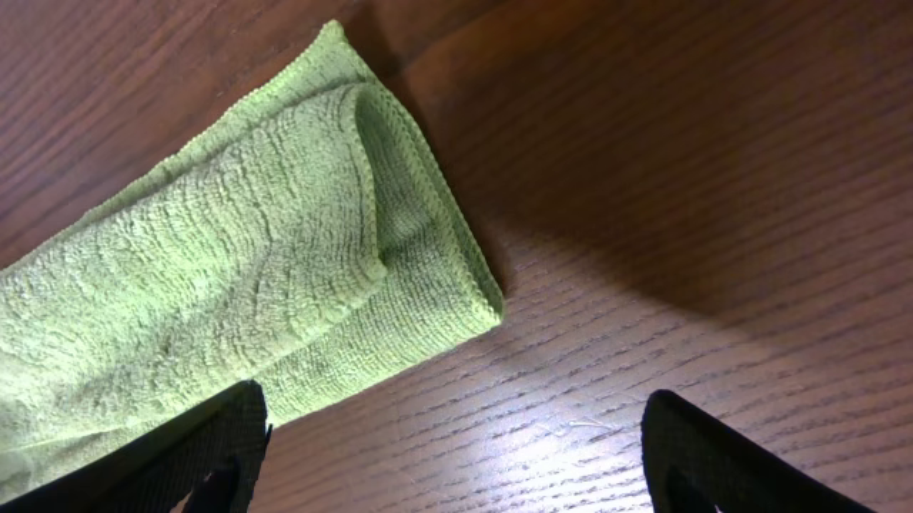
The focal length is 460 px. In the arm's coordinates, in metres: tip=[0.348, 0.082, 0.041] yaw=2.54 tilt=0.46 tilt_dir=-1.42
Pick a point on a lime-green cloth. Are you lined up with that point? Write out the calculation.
Lime-green cloth: pixel (277, 265)
Where the gripper would land: (506, 351)
Error right in the image ≈ -0.071 m
Error up in the image ≈ 0.025 m
Image right, in the arm's axes = (cos(yaw), sin(yaw)) = (cos(2.54), sin(2.54)) = (-0.824, 0.566)
Image up, in the arm's axes = (-sin(yaw), cos(yaw)) = (-0.566, -0.824)
Move = error right × image right + error up × image up = -0.071 × (-0.824, 0.566) + 0.025 × (-0.566, -0.824) = (0.044, -0.061) m
Goal = tip + move = (0.348, 0.082) + (0.044, -0.061) = (0.392, 0.021) m
Length of the move = √(0.044² + (-0.061)²) = 0.075 m
Lined up (within 0.02 m)? 0.075 ≥ 0.02, so no
